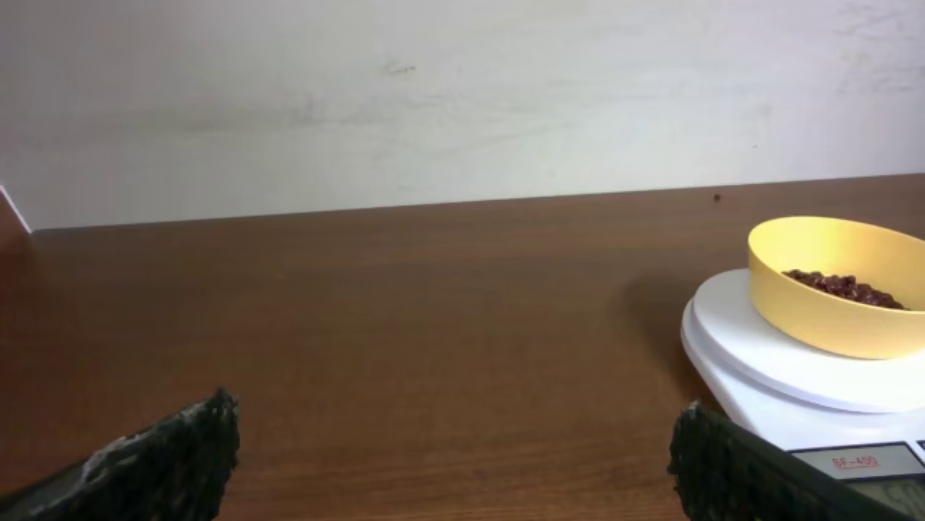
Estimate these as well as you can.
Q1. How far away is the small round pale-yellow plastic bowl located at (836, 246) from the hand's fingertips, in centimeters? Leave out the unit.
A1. 36.9

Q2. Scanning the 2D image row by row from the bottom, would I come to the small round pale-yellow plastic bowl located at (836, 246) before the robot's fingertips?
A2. no

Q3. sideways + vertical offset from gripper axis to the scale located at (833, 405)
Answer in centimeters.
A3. 21.3 to the right; 12.0 down

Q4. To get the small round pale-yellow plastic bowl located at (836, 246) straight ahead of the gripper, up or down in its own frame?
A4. down

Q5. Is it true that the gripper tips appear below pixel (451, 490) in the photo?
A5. no

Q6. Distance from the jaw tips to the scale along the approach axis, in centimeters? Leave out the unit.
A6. 13.3

